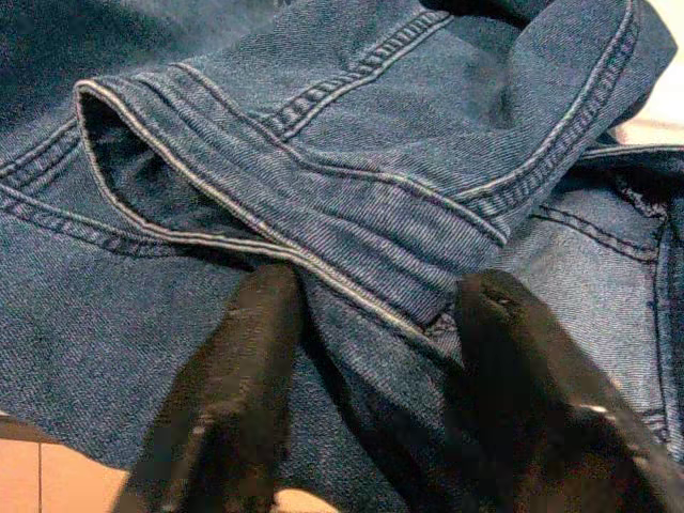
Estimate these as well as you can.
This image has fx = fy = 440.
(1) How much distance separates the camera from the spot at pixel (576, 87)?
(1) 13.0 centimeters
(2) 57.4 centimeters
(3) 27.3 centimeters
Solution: 1
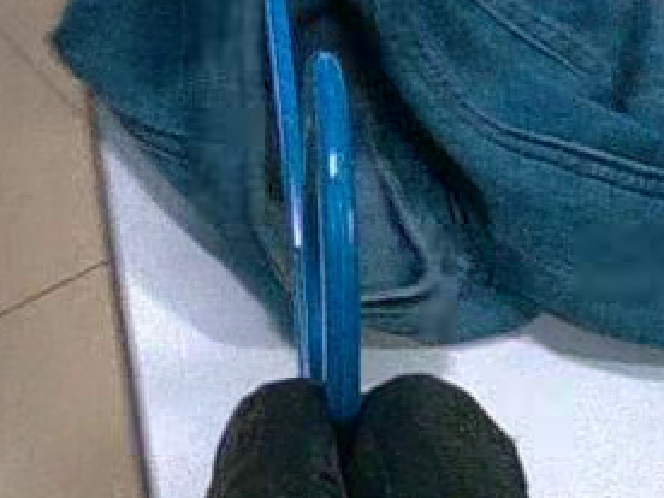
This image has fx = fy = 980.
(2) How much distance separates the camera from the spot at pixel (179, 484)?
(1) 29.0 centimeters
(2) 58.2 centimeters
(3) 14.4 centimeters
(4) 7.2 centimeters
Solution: 1
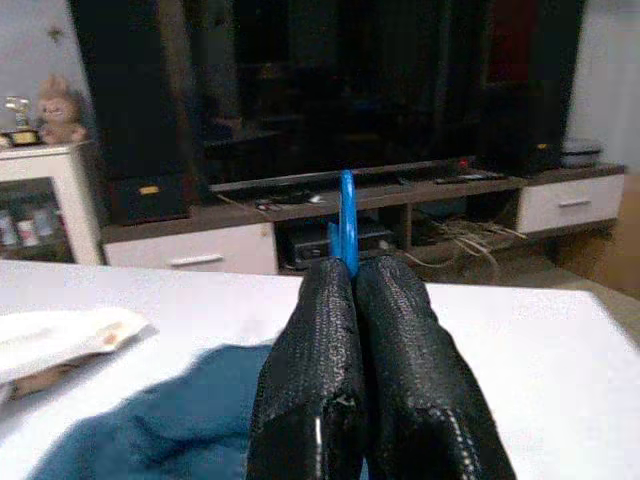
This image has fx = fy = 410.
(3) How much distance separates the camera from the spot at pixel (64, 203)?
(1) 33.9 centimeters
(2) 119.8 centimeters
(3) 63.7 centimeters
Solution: 2
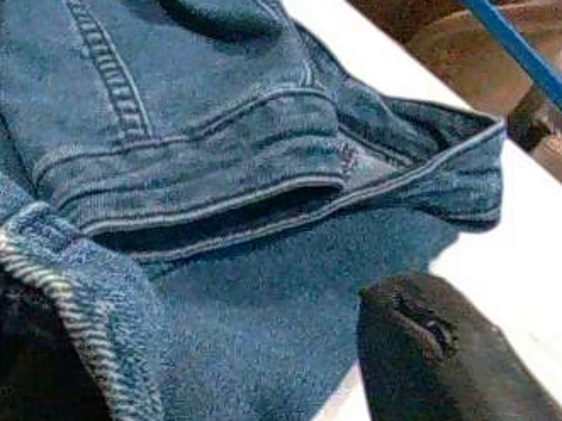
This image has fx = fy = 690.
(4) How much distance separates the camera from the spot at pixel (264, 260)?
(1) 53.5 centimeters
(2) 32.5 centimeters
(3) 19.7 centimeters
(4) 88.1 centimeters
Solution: 3
